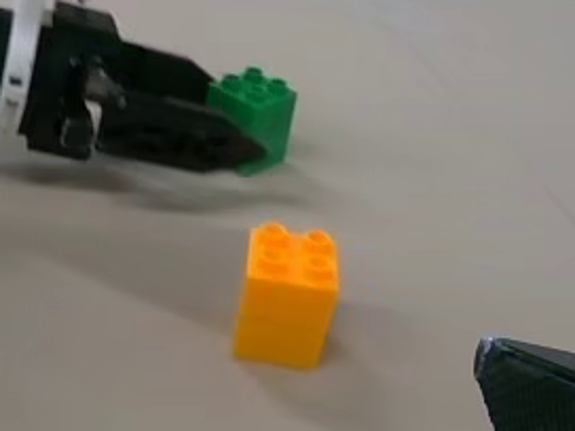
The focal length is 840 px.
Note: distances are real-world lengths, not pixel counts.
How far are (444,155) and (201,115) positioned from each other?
0.153 metres

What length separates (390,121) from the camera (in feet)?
1.622

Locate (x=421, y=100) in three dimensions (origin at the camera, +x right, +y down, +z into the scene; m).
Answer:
(0.077, -0.068, 0.530)

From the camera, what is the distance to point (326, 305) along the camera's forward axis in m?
0.283

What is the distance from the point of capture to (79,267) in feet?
1.051

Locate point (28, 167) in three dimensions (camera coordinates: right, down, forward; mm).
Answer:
(-120, -23, 377)

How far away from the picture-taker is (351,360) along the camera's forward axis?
308mm

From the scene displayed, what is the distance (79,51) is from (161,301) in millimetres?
113

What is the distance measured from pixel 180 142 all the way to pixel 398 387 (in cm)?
14.7

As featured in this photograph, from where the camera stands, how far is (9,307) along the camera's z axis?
29.2cm

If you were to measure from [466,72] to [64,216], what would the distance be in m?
0.325

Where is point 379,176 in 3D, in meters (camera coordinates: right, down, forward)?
(0.043, -0.019, 0.435)

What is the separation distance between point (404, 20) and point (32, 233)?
15.93 inches

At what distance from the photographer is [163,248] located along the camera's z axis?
1.126ft

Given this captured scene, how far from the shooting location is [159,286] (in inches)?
12.65

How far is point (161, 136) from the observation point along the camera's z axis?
36.8 cm

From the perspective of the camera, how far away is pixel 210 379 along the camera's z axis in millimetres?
282

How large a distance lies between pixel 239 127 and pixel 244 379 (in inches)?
5.70
